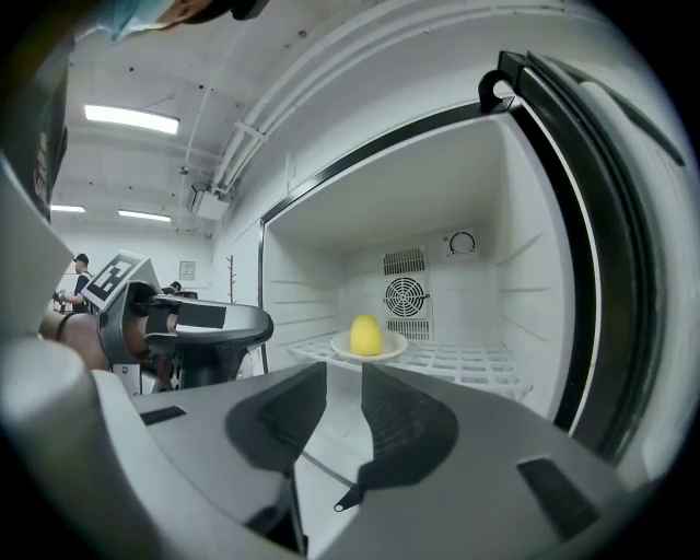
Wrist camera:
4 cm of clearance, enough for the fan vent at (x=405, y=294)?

no

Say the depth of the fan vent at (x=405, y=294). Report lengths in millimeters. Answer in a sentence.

Along the camera's viewing axis, the fan vent at (x=405, y=294) is 324 mm out.

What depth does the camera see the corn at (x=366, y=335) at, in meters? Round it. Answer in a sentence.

The depth of the corn at (x=366, y=335) is 0.21 m.

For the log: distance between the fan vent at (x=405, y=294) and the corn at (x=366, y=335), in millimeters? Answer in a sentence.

The corn at (x=366, y=335) lies at a distance from the fan vent at (x=405, y=294) of about 155 mm.

